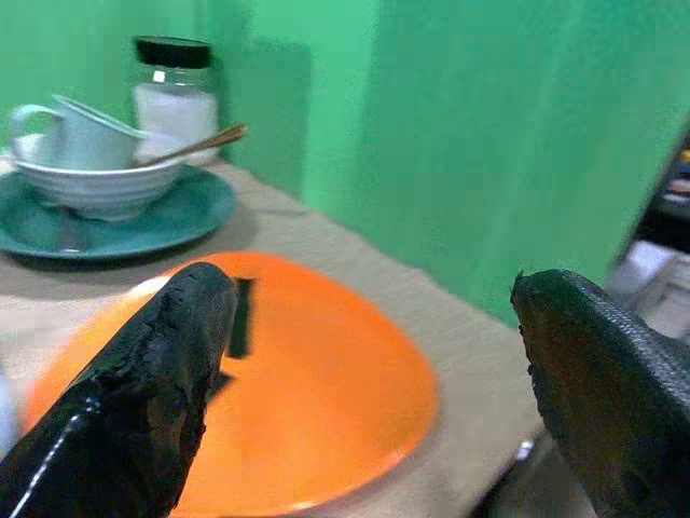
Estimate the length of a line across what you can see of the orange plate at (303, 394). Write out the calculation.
Actual span ≈ 12.6 cm
Opposite edges: (226, 386), (436, 409)
Apparent span = √((436 − 226)² + (409 − 386)²) = 211 px
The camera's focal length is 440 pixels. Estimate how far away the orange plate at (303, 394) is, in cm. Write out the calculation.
Distance = focal length × actual span / apparent span = 440 × 12.6 / 211 = 26.3 cm
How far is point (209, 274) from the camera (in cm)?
9.1
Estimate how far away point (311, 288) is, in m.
0.350
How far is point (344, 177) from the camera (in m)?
0.455
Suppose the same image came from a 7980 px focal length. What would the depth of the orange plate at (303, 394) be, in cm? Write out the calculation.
Distance = focal length × actual span / apparent span = 7980 × 12.6 / 211 = 476.5 cm
